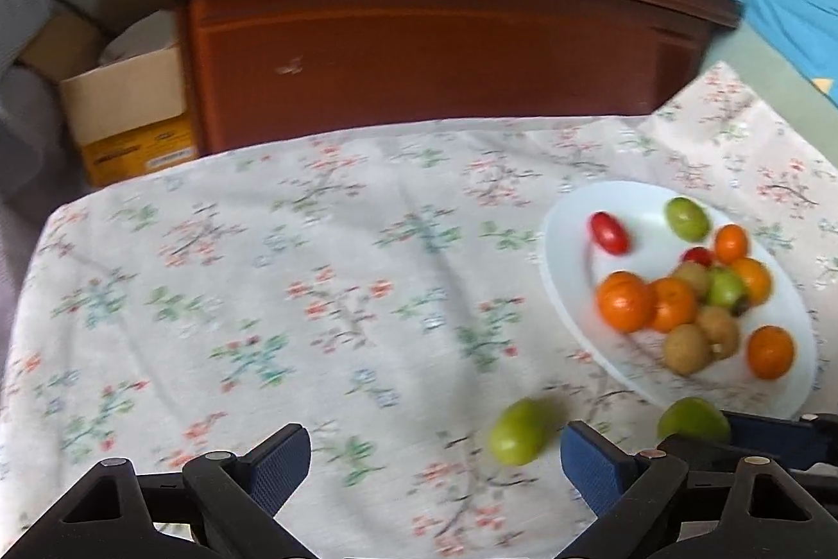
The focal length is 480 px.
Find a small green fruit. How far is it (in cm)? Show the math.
Pixel: (518, 432)
Endpoints: (503, 464), (538, 401)
Apparent span = √((538 - 503)² + (464 - 401)²) = 72 px
Real span ≈ 3.1 cm
Distance from the camera = focal length · real span / apparent span = 480 · 3.1 / 72 = 20.7 cm
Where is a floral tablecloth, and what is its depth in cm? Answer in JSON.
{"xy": [283, 283], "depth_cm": 25.4}
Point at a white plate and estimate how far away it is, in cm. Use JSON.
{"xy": [572, 270], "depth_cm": 26.8}
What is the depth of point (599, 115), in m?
0.397
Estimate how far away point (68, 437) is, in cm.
17.5
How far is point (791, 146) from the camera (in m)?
0.306
